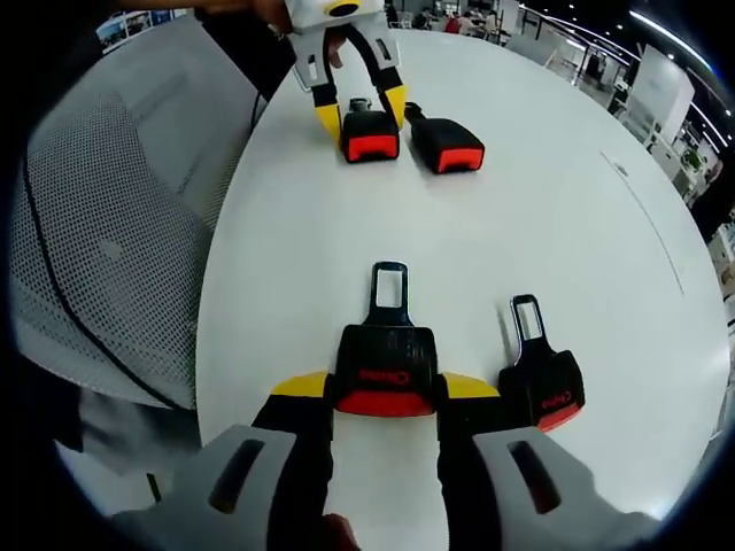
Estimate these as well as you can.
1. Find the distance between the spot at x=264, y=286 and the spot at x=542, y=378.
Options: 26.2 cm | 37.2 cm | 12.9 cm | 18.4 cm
18.4 cm
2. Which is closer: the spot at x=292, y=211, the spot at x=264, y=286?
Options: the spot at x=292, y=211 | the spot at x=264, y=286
the spot at x=264, y=286
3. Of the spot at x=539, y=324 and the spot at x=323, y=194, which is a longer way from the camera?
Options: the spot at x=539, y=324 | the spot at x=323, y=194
the spot at x=323, y=194
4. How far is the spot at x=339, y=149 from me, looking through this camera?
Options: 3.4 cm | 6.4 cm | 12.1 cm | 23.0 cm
23.0 cm
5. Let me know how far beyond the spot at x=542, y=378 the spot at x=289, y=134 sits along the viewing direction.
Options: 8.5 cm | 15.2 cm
15.2 cm
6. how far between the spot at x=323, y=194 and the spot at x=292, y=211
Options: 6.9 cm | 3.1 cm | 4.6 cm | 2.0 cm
3.1 cm
